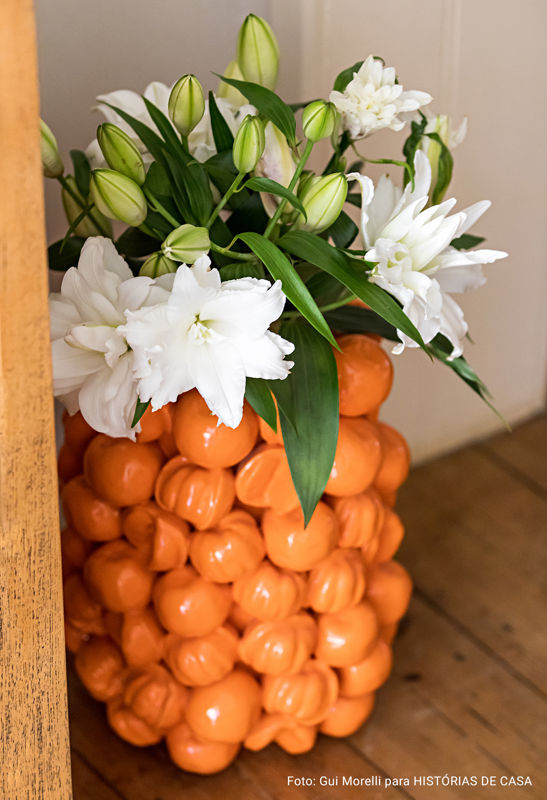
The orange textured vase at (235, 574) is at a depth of 110 centimetres.
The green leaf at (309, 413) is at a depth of 103 centimetres.
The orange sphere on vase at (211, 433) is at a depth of 105 centimetres.
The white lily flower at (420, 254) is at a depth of 100 centimetres.
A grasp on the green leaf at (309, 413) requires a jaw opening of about 5 centimetres.
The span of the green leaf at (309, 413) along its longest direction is 17 centimetres.
